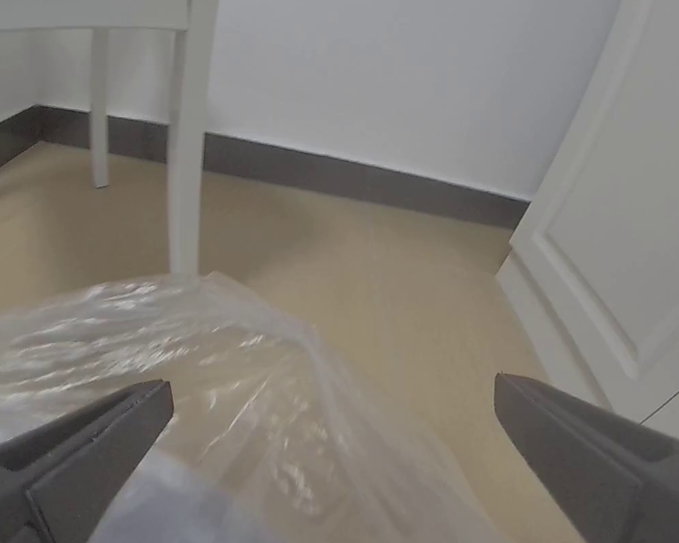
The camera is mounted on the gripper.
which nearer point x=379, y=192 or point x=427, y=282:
point x=427, y=282
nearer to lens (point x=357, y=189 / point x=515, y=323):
point x=515, y=323
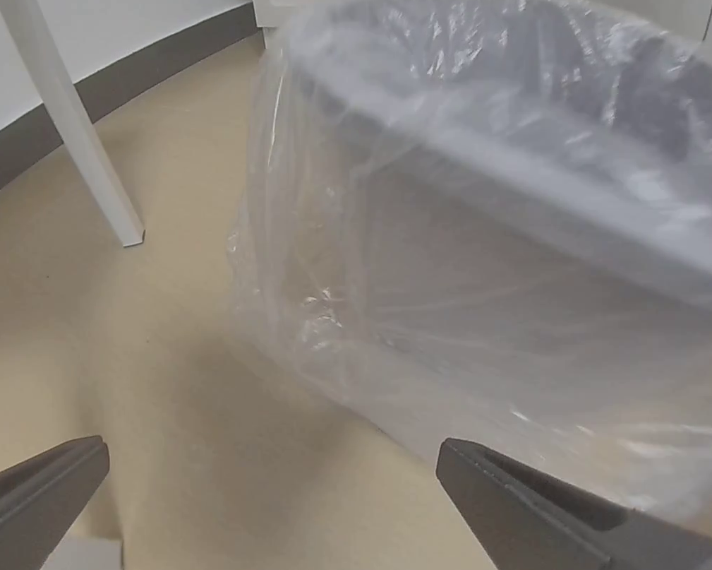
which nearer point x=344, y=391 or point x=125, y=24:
point x=344, y=391
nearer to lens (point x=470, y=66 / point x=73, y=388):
point x=470, y=66
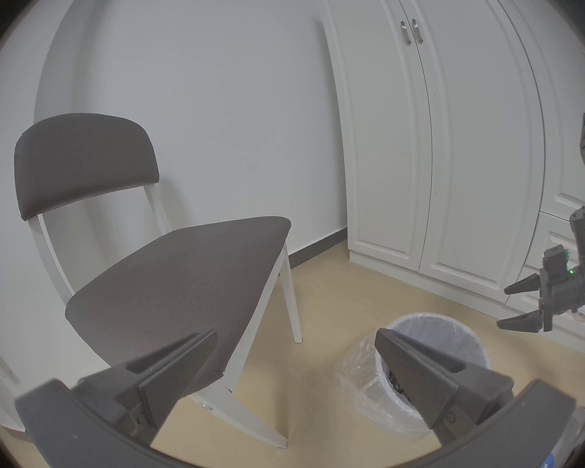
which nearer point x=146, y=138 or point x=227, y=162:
point x=146, y=138
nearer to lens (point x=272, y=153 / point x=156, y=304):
point x=156, y=304
